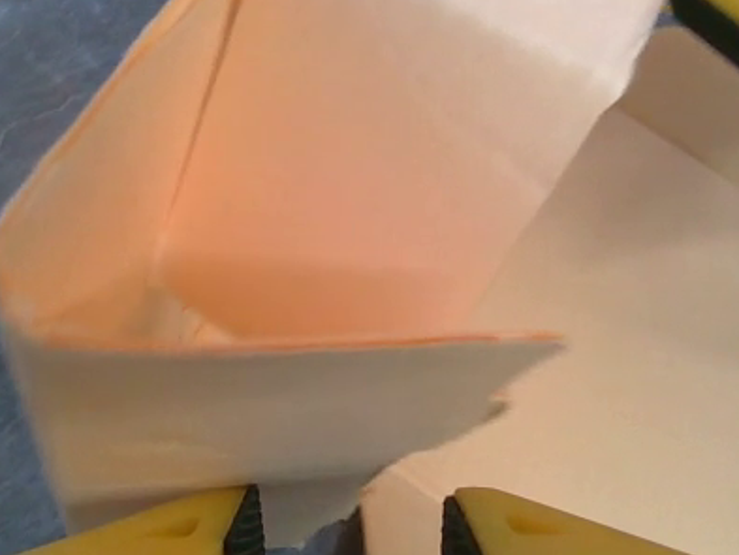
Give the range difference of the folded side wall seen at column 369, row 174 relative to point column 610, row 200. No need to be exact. -13 centimeters
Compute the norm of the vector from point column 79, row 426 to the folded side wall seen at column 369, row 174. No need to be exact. 4 centimeters
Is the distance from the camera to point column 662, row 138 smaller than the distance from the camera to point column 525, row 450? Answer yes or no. no
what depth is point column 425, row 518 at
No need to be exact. 15 centimeters
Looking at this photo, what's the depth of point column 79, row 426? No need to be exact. 7 centimeters
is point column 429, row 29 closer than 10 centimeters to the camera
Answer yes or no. yes
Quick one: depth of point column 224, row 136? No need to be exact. 8 centimeters
